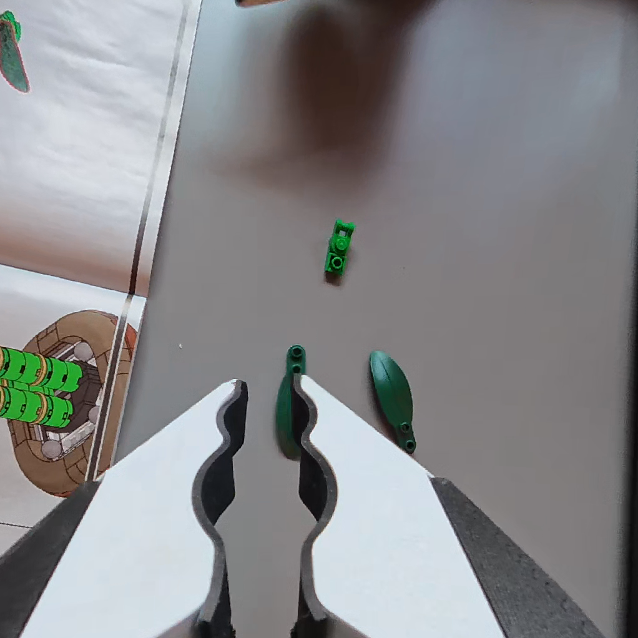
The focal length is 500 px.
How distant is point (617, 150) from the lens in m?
0.303

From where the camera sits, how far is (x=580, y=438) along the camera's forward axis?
0.811 ft

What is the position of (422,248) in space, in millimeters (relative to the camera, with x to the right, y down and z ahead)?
(46, -27, 253)

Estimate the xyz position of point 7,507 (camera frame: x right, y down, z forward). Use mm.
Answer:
(-116, 70, 165)

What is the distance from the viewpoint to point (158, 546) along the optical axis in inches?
2.85

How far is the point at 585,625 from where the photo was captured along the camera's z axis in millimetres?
64

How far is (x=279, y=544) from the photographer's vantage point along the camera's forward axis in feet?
0.627

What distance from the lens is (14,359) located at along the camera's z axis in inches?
7.01

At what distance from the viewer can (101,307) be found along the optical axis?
19.4cm

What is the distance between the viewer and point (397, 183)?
0.259 metres

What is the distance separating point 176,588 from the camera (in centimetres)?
6.5

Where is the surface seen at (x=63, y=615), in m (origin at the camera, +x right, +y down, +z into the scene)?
(-0.036, 0.042, 0.059)
